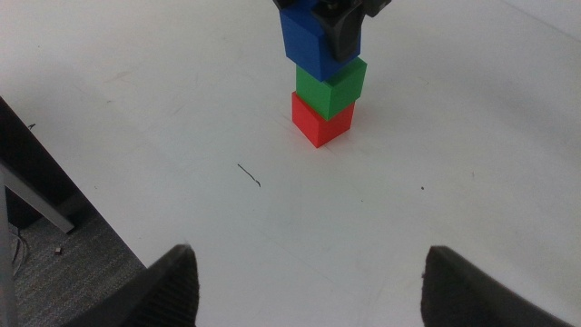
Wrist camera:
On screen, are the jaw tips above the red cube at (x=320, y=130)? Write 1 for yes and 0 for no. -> 0
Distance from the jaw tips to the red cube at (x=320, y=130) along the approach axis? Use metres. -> 0.330
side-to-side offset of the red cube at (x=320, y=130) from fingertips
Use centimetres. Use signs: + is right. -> +2.4
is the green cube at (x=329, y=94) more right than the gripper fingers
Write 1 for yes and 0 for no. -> 1
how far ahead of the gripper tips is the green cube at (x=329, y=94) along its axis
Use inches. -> 11.5
